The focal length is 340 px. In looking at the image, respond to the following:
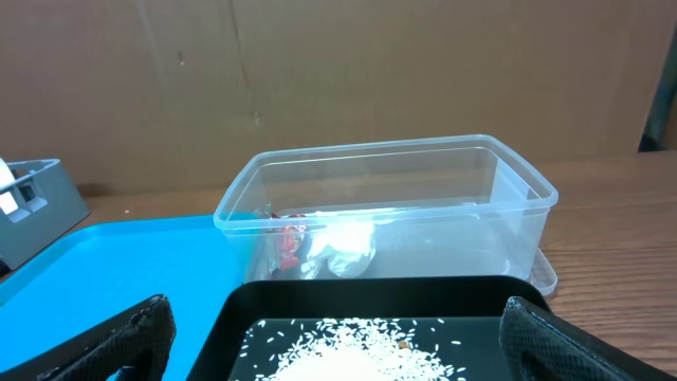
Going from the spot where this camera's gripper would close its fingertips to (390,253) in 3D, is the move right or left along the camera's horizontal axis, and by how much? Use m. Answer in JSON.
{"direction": "right", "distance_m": 0.050}

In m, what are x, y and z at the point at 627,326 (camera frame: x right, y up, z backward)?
(0.246, -0.116, -0.286)

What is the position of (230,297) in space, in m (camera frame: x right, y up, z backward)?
(-0.096, -0.099, -0.310)

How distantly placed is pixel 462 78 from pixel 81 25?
615mm

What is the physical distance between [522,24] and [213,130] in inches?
20.84

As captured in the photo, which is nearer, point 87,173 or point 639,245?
point 639,245

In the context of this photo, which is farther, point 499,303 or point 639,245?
point 639,245

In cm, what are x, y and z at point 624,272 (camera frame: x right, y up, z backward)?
(29.2, -8.4, -34.3)

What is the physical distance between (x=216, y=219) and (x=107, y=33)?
0.441m

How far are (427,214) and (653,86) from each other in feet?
1.754

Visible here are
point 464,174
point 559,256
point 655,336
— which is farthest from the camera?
point 464,174

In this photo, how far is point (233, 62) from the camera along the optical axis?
55.8 centimetres

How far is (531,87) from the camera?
1.823ft

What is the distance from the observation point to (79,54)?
560mm

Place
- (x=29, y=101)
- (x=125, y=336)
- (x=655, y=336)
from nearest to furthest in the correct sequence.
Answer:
(x=125, y=336)
(x=655, y=336)
(x=29, y=101)

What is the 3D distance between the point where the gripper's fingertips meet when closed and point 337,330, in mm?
238

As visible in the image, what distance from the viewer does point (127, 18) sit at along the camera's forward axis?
0.533 m

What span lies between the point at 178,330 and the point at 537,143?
24.06 inches

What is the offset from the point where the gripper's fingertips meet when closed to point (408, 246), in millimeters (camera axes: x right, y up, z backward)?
(66, -16, -212)

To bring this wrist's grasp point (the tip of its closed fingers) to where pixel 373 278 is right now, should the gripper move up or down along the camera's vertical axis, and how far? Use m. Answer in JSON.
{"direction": "down", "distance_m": 0.046}

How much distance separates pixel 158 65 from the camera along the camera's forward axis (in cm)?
56.2

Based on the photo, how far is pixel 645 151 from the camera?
1.949 ft

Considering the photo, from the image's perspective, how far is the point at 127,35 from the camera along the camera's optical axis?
0.543 metres

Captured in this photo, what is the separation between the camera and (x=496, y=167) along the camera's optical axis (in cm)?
41.4

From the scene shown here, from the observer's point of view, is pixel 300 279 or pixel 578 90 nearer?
pixel 300 279

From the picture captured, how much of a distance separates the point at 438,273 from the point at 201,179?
0.491 metres

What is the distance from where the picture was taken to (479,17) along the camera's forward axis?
1.689ft
